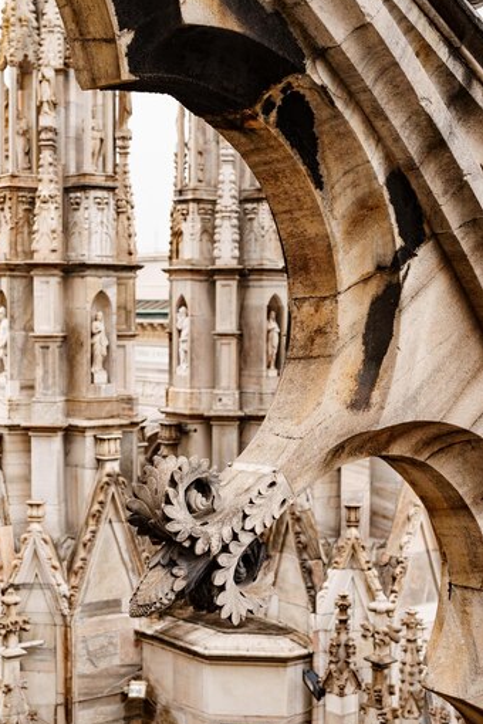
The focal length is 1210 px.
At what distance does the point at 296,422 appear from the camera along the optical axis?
10.7 ft

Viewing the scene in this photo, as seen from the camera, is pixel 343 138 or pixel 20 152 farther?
pixel 20 152

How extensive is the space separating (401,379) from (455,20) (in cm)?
96

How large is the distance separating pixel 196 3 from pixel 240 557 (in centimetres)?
133

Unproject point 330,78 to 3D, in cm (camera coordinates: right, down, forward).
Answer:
(23, -72, 310)

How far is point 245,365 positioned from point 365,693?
340 cm

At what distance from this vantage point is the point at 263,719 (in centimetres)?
1041

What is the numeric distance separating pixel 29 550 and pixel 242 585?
7.93 m

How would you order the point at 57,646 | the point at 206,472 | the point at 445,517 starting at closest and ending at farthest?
the point at 206,472 → the point at 445,517 → the point at 57,646

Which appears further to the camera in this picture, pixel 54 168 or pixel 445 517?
pixel 54 168

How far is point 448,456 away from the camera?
3734 mm

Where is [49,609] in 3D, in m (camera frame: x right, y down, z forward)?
(-1.70, 2.19, 10.64)

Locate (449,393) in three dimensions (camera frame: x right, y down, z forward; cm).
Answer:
(60, 9, 349)

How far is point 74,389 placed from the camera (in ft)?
36.5

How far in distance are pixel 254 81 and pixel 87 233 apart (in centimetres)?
812

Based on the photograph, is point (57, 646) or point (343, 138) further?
point (57, 646)

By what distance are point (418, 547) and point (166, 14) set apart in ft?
30.5

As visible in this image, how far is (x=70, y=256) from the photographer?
438 inches

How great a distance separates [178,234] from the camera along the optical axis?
1198cm

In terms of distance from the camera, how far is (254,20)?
294 cm

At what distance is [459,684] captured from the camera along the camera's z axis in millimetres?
3943

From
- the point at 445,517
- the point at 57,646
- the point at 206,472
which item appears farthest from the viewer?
the point at 57,646

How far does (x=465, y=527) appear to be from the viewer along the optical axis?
3.90 meters
